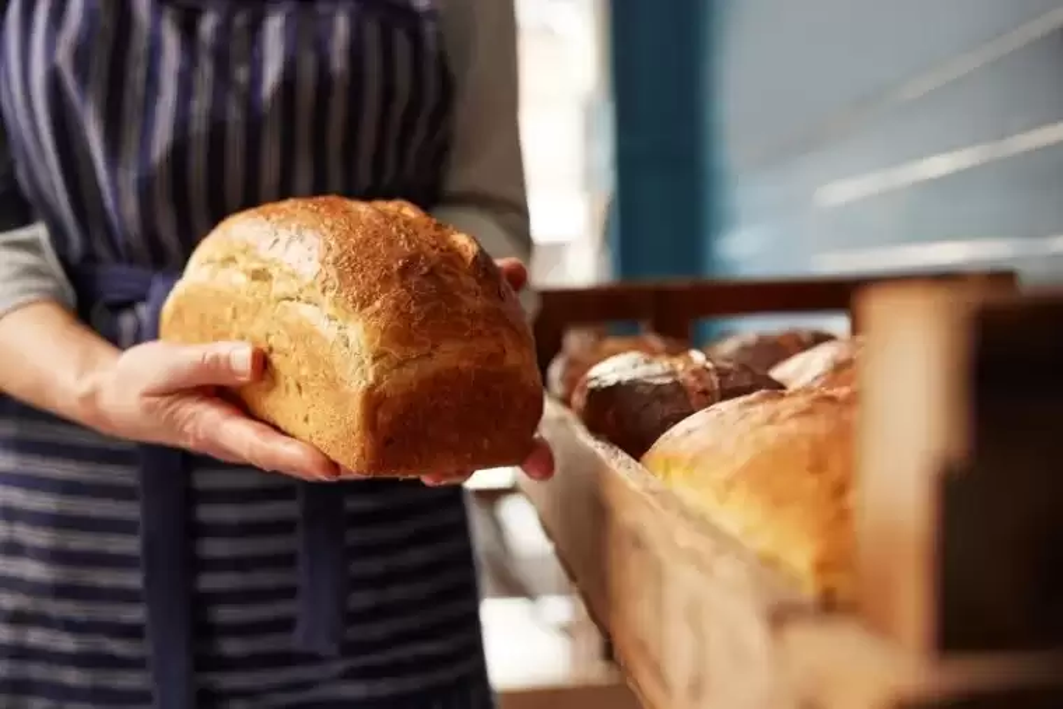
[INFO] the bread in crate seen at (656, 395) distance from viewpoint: 1.53 m
